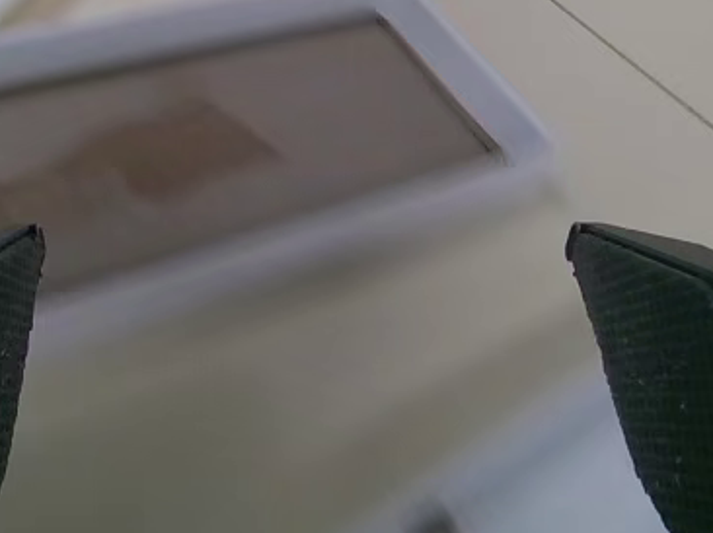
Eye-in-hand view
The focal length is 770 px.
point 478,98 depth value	11.0in
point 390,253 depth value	8.8in
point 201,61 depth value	10.2in
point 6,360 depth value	3.3in
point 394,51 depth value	11.3in
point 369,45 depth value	11.2in
